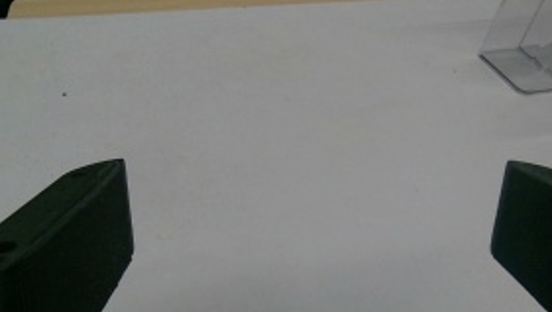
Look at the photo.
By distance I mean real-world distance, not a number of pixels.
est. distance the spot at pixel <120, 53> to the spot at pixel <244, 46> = 9.2 cm.
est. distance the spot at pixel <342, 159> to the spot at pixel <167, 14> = 21.0 cm.
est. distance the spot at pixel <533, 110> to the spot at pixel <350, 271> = 20.2 cm.
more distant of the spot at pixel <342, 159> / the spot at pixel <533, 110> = The spot at pixel <533, 110>.
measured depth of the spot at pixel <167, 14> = 36.6 cm.
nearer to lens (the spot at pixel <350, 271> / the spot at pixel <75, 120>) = The spot at pixel <350, 271>.
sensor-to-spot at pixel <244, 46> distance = 33.9 cm.
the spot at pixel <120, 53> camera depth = 31.9 cm.
